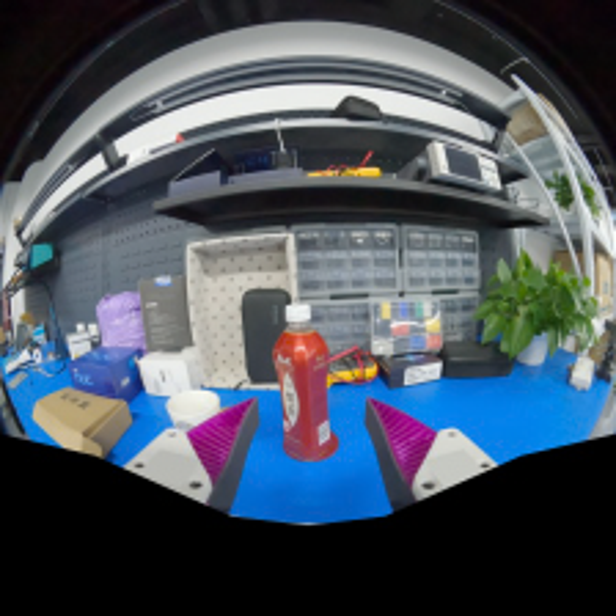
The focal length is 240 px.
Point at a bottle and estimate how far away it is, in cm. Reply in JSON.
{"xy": [303, 383], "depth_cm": 27.0}
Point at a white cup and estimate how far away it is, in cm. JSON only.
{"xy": [193, 408], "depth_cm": 35.1}
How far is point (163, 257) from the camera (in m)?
0.755
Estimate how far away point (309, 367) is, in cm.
26.8
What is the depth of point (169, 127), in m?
0.617
